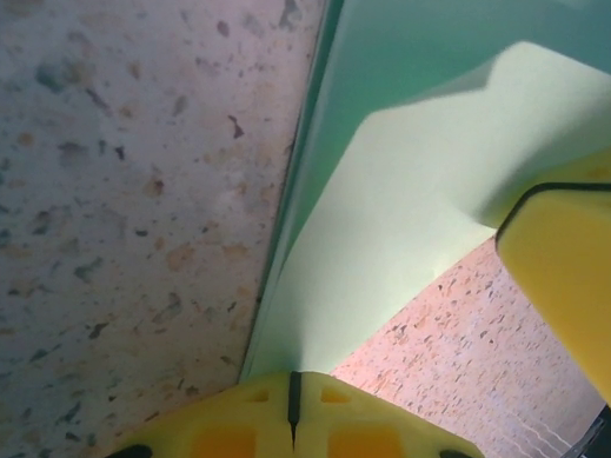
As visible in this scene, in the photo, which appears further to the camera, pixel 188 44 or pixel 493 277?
pixel 493 277

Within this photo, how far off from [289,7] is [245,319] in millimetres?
48

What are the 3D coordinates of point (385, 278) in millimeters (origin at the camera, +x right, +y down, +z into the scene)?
(17, 10, 97)

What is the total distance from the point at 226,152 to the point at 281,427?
4.1 centimetres

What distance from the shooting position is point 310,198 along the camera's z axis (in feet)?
0.24

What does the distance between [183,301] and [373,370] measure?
66mm

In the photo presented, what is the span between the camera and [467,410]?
0.19 meters

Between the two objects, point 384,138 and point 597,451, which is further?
point 597,451

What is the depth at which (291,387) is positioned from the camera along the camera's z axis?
0.264 ft

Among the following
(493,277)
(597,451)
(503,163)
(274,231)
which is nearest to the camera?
(274,231)

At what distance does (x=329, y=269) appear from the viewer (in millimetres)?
84

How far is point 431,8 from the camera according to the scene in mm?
69

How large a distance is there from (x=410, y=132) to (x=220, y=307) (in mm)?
43

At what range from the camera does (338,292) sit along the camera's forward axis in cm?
8.9

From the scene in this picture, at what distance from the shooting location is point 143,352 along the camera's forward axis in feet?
0.22

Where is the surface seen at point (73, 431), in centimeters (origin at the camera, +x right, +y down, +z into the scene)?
(-3.4, 3.0, 6.5)

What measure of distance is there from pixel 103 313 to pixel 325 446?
0.04m

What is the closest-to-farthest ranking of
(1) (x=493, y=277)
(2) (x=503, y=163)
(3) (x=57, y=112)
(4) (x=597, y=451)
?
1. (3) (x=57, y=112)
2. (2) (x=503, y=163)
3. (1) (x=493, y=277)
4. (4) (x=597, y=451)

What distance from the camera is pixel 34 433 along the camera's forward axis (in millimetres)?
61

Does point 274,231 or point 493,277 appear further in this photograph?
point 493,277

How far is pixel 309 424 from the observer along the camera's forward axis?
6.9cm

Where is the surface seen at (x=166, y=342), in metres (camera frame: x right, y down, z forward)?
(-0.021, 0.017, 0.068)
